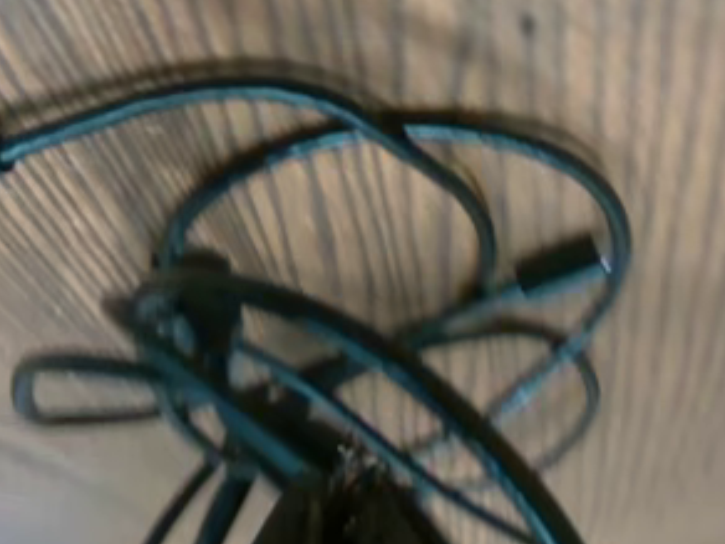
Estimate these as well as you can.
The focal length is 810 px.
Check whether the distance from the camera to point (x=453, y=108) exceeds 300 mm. no
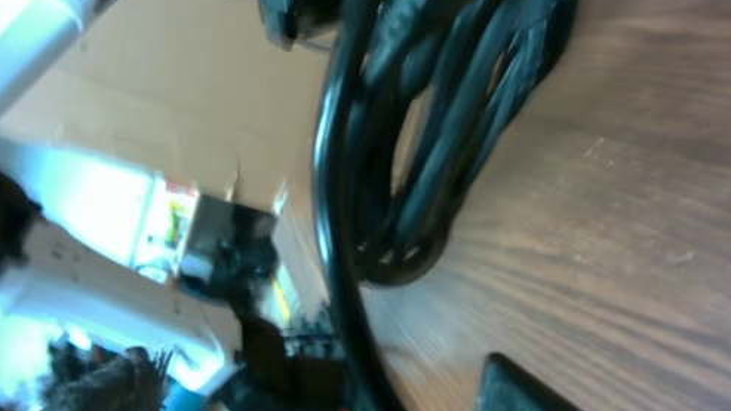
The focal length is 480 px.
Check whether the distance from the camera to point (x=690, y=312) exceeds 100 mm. yes
